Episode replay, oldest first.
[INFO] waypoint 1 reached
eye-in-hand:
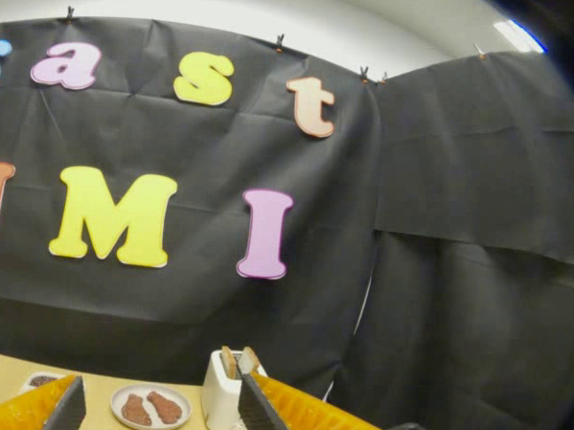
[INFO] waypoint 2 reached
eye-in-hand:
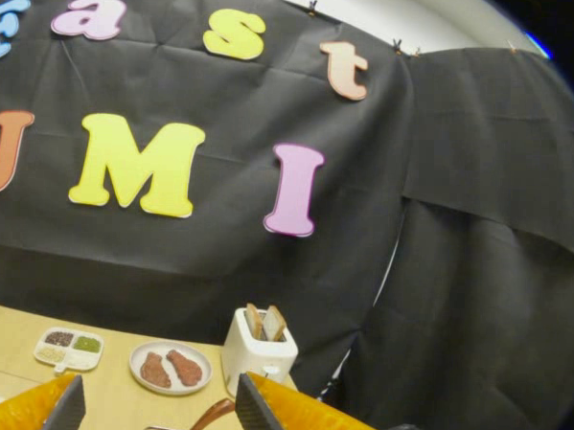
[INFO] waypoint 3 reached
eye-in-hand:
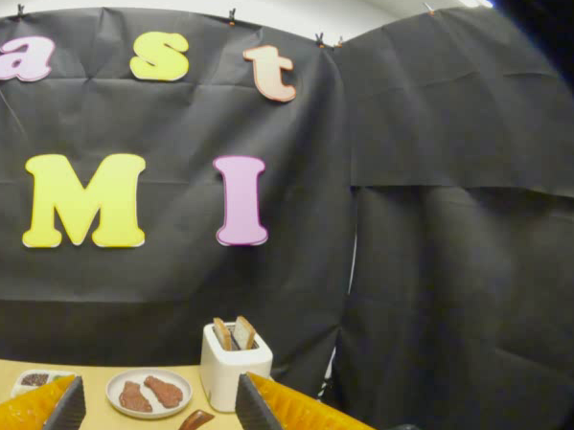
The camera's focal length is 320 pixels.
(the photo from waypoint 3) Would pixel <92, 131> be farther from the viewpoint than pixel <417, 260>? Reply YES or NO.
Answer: NO
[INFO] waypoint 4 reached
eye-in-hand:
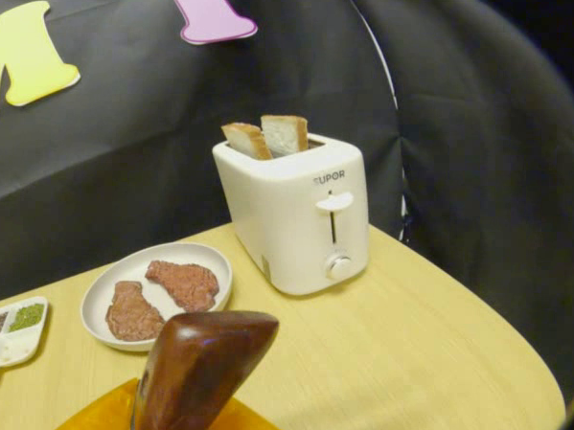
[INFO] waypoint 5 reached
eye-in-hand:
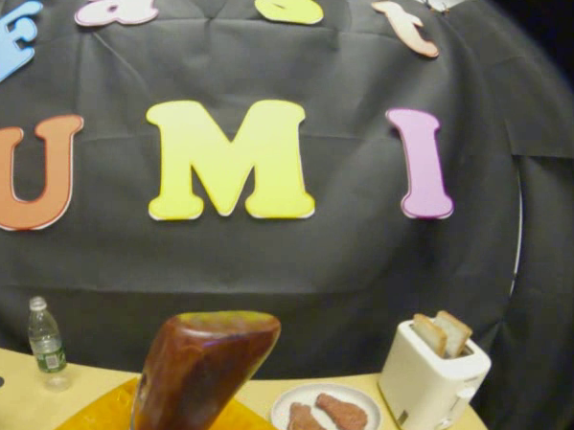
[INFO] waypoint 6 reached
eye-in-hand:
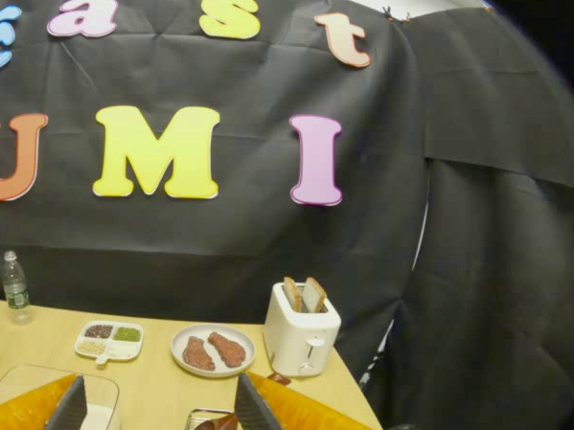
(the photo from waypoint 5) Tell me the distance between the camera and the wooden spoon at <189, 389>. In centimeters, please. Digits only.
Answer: 6.1
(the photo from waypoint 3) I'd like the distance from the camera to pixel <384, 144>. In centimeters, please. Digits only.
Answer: 107.4
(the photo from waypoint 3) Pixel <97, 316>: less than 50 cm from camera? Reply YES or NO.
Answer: NO
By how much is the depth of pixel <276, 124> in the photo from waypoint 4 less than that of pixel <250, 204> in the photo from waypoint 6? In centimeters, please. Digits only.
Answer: 52.7
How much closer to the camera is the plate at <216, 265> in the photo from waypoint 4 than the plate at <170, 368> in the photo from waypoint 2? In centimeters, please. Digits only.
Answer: 21.5
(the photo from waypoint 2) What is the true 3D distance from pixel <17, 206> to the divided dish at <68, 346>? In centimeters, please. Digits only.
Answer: 48.5
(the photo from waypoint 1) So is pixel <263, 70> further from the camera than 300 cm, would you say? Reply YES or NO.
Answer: NO
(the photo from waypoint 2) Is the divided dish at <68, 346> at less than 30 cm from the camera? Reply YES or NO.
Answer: NO
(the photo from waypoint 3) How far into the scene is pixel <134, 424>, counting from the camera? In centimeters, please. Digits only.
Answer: 41.8
